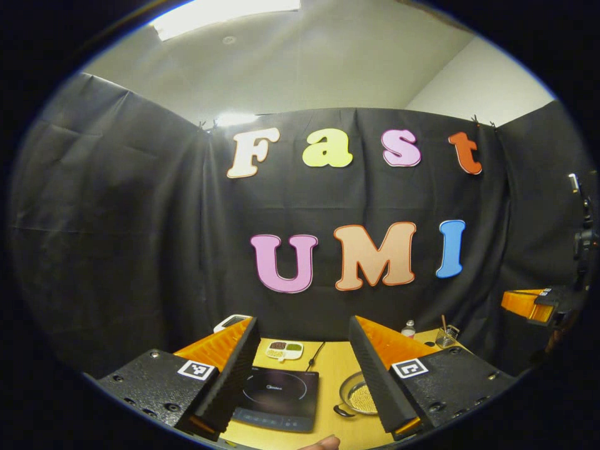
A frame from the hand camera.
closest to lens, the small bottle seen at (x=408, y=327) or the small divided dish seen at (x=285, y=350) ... small bottle
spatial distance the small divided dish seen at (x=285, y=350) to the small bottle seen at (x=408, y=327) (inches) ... 20.6
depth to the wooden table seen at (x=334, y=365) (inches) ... 23.1
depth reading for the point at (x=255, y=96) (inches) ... 57.0
